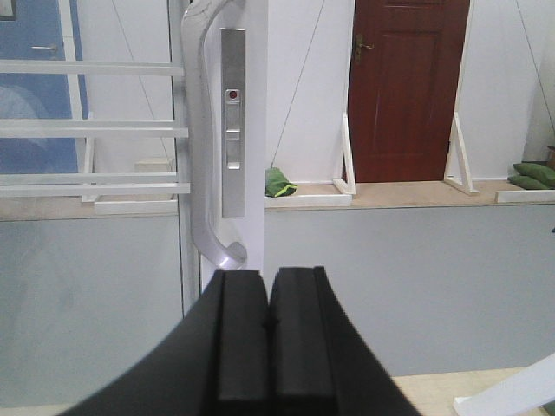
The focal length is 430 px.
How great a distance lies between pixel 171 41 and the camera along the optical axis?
46.6cm

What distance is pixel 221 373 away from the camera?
0.255ft

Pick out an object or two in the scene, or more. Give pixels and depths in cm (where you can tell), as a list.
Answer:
- dark red door (408, 87)
- green bag (277, 183)
- handle (198, 129): 46.9 cm
- lock plate (232, 122): 48.5 cm

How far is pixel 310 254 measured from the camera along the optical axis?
7.406 ft

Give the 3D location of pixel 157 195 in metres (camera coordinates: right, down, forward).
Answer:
(-0.130, 0.007, 0.507)

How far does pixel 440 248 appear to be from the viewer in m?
2.333

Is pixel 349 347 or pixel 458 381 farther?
pixel 458 381

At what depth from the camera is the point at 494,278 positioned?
2.026m

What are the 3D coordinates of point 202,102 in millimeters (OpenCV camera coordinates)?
(-68, -92, 451)

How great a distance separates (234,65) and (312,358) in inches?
16.70

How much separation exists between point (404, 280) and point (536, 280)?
62.2cm

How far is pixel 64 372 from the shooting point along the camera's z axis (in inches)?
55.68

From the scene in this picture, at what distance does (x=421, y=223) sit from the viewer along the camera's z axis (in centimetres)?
270.1

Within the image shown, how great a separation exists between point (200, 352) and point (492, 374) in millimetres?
1596

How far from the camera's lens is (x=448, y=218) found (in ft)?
9.107

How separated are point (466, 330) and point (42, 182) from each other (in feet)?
5.240

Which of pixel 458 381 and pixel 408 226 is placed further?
pixel 408 226

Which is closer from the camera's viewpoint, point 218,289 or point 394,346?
point 218,289
